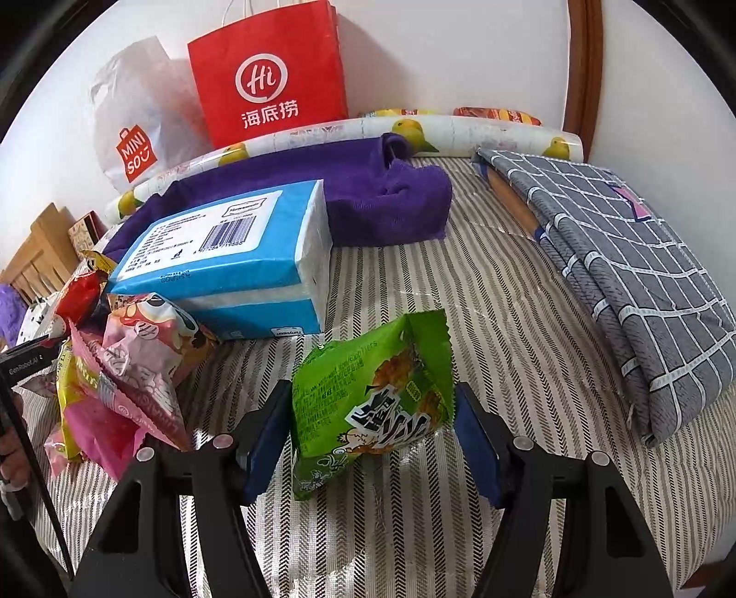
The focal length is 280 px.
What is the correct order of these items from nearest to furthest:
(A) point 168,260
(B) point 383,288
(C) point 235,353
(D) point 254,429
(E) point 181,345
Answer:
(D) point 254,429, (E) point 181,345, (A) point 168,260, (C) point 235,353, (B) point 383,288

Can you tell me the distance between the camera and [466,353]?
14.2cm

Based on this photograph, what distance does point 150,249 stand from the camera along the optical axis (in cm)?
13.8

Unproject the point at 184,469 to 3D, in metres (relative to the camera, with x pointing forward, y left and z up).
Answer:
(0.059, 0.055, -0.045)

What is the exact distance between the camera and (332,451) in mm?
86

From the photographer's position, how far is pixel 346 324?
16.0cm

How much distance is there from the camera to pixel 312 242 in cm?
13.3

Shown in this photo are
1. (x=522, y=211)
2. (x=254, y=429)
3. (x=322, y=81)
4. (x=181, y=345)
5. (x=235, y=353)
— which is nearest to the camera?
(x=254, y=429)

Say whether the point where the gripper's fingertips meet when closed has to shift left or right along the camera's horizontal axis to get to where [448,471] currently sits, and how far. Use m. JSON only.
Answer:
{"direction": "right", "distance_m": 0.030}

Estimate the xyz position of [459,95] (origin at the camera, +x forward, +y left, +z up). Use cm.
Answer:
(39.9, -16.0, 40.8)

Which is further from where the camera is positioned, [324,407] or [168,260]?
[168,260]

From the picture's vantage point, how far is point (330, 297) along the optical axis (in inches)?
6.96

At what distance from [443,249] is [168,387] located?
194 millimetres

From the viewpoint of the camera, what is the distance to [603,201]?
21.5cm

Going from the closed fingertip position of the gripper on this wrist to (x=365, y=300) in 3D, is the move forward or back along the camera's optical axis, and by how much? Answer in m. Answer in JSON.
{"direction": "forward", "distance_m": 0.043}

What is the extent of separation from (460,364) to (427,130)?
0.33 m

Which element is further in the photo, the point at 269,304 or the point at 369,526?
the point at 269,304

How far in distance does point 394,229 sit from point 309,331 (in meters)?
0.10

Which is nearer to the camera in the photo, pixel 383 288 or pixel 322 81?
pixel 383 288

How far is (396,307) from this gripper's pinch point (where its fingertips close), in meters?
0.06

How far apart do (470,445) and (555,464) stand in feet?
0.10

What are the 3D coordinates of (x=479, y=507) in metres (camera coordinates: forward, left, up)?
(0.091, -0.043, -0.080)

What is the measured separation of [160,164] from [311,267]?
45.5cm

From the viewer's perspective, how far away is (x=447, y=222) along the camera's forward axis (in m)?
0.23

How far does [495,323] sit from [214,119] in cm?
49.0

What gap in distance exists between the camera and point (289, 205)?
0.14m

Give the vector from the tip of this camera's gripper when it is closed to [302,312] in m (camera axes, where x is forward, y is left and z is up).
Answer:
(0.012, 0.038, 0.037)
